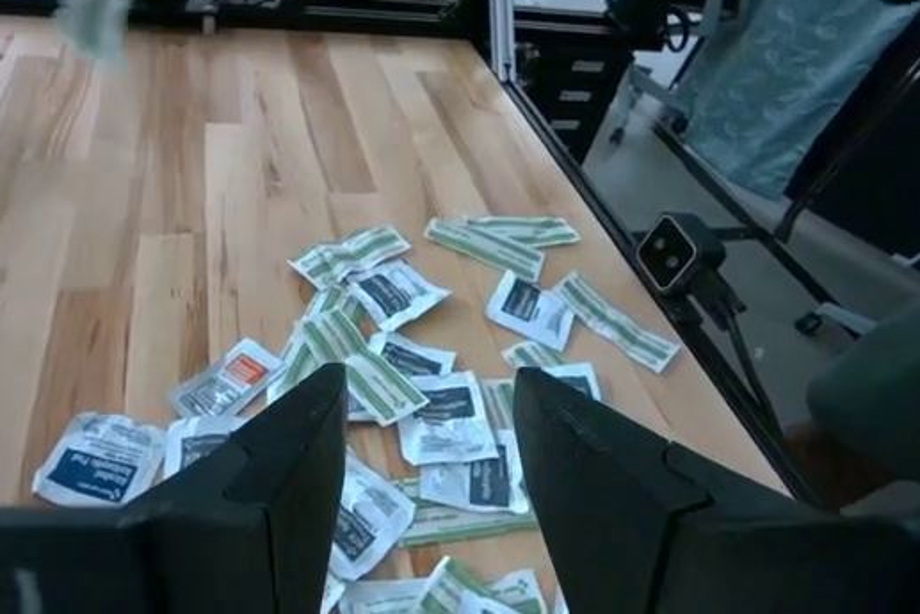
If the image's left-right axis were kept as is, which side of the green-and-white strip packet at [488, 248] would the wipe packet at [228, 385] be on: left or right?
left

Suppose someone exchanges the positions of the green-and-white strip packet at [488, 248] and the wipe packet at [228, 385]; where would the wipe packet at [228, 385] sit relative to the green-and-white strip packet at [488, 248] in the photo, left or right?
right

